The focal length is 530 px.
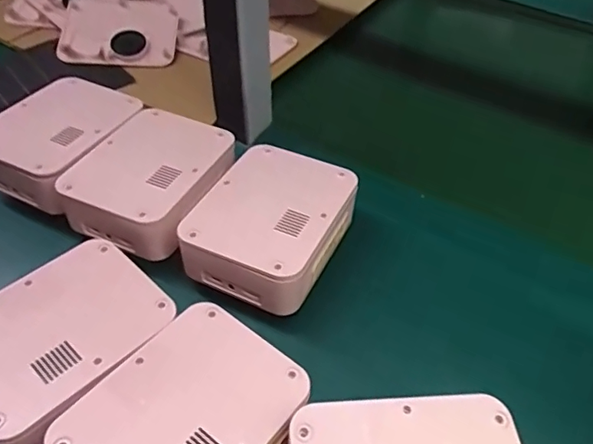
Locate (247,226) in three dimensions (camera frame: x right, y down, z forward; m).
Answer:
(-0.035, 0.003, 0.378)

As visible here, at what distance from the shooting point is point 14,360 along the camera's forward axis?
0.319m

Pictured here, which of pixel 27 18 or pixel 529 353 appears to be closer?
pixel 529 353

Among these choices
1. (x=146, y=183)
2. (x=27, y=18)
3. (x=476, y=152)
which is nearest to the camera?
(x=146, y=183)

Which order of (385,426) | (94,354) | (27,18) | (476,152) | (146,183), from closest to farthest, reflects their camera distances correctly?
(385,426) < (94,354) < (146,183) < (476,152) < (27,18)

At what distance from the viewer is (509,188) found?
0.481 metres

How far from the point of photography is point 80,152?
42.6cm

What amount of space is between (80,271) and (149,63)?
30.1 centimetres

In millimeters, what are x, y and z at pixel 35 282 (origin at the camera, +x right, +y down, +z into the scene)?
(-175, 40, 353)

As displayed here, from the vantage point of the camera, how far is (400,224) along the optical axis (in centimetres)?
45.3

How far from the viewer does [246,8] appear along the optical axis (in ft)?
1.364

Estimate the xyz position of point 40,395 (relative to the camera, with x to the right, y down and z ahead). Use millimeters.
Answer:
(-148, 100, 303)

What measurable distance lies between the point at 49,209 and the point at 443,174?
341 millimetres

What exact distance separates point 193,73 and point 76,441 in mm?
429

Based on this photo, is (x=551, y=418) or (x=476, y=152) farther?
(x=476, y=152)

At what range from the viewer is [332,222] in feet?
1.266

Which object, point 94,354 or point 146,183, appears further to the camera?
point 146,183

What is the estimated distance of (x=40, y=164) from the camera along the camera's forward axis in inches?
16.14

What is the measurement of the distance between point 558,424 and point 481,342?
88 mm

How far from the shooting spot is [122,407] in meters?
0.297

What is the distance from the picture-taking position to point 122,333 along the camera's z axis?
13.01 inches

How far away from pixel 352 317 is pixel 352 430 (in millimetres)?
158

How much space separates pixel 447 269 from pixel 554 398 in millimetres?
139
